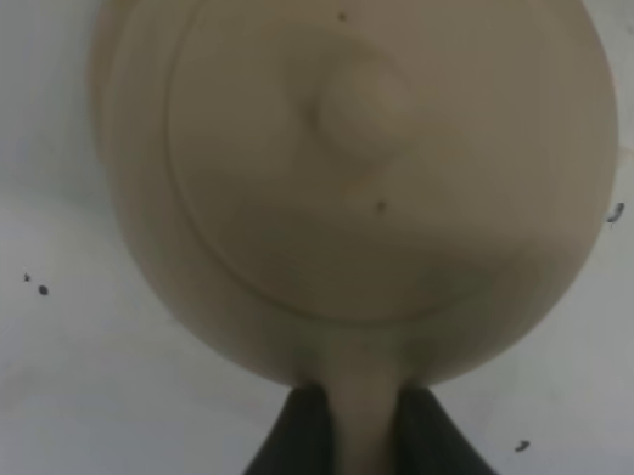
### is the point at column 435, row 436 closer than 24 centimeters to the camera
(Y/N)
Y

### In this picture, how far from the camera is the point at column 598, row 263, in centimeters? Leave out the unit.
18.1

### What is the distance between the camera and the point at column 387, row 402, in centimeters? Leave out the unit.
11.1

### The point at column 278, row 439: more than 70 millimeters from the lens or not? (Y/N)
Y

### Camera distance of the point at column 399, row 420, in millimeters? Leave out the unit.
106

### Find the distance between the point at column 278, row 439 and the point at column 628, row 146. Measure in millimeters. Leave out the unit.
112

